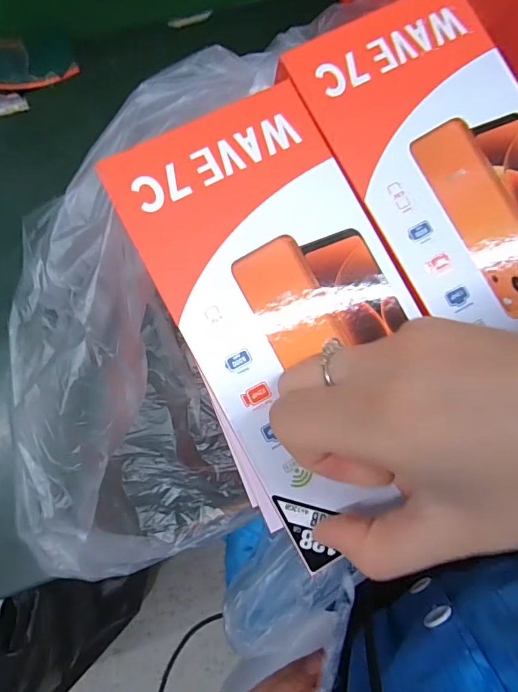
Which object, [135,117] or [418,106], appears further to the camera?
[135,117]

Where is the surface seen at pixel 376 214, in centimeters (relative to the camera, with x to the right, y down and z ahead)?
(4.9, -5.5, 18.5)

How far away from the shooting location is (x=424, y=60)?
193mm

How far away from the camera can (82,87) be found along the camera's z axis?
35.2 centimetres

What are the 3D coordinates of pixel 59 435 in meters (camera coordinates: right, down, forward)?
(-0.109, 0.049, 0.242)

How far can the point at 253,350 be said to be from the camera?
0.174 meters

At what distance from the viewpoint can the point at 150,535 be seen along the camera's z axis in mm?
315

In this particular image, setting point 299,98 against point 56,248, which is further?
point 56,248

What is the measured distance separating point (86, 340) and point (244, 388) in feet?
0.349

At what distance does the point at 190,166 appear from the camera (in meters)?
0.179

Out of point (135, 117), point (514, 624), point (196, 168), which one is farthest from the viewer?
point (514, 624)

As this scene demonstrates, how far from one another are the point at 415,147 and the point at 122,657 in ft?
3.803

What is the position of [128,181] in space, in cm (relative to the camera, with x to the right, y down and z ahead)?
(-5.2, -6.5, 17.5)

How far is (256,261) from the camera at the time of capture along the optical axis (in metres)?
0.178

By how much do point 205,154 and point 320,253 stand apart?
62mm

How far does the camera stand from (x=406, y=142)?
188 millimetres

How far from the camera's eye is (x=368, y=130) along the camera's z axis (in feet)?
0.617

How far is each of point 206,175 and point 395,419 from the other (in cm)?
12.3

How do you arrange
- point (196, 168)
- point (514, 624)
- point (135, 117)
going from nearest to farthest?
point (196, 168), point (135, 117), point (514, 624)

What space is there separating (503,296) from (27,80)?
0.370 m

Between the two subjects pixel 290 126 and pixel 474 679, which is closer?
pixel 290 126

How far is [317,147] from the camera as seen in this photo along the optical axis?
0.608ft
